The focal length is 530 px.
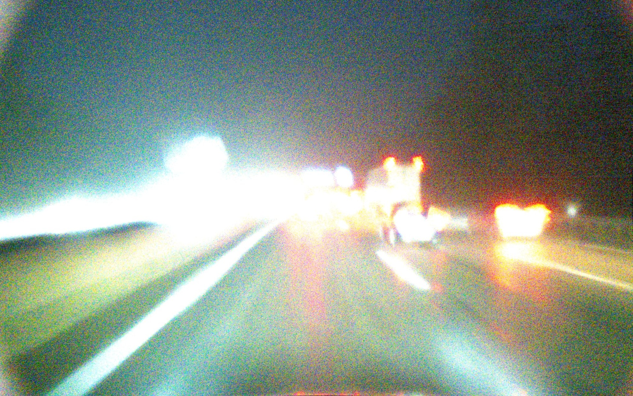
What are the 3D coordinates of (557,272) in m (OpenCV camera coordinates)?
(4.94, 1.56, 11.15)

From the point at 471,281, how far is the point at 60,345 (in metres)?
6.96

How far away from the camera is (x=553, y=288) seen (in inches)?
364

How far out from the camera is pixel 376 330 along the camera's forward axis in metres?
6.29

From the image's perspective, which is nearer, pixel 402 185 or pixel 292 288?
pixel 292 288

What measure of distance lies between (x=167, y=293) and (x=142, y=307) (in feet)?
3.06

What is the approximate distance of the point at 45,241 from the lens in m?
7.20

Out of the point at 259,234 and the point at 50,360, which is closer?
the point at 50,360

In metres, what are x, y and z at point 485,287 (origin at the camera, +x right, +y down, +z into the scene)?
(2.86, 1.55, 9.29)

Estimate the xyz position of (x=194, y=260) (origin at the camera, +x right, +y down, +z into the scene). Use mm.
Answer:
(-2991, 1481, 12545)

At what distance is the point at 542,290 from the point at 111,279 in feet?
22.8

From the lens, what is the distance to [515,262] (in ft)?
42.2

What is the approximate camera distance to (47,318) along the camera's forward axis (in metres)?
5.85

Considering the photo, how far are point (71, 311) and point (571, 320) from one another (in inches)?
245

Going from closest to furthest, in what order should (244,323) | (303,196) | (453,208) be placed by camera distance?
(244,323) < (453,208) < (303,196)

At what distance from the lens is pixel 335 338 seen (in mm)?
6012

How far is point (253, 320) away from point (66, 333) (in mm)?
2115

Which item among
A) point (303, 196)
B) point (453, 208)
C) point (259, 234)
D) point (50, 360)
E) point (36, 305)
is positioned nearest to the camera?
point (50, 360)

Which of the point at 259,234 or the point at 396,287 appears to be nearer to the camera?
the point at 396,287

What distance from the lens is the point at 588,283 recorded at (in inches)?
391

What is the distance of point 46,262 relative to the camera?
6.09 meters

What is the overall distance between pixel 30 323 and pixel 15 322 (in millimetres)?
196

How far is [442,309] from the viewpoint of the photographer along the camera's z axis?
7.58m
